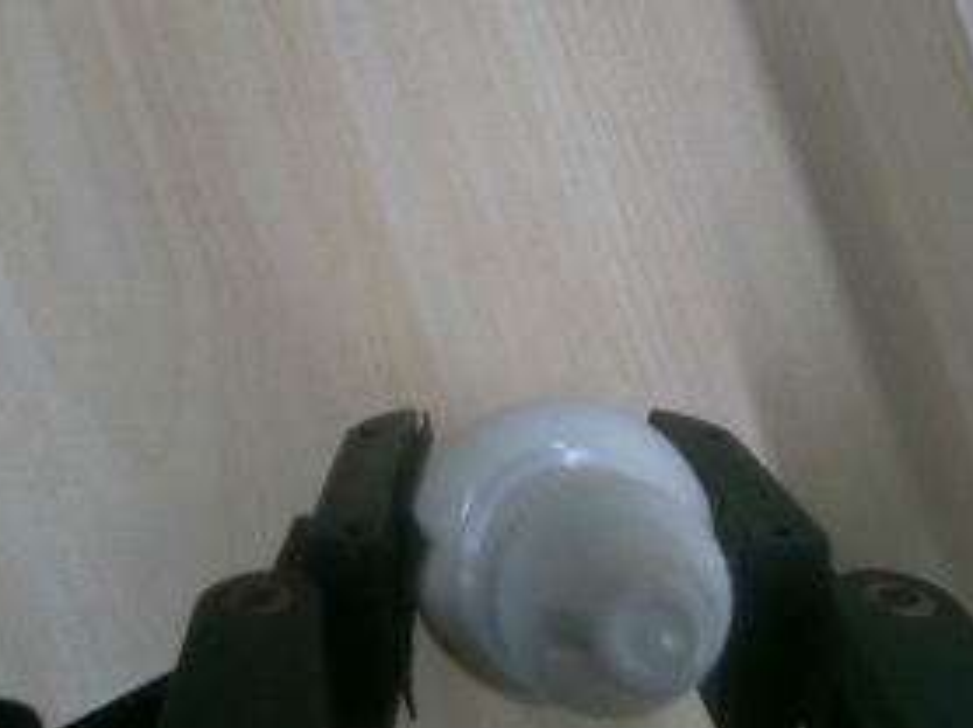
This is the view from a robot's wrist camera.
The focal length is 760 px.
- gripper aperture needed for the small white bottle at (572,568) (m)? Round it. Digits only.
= 0.03
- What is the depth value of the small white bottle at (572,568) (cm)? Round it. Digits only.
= 7
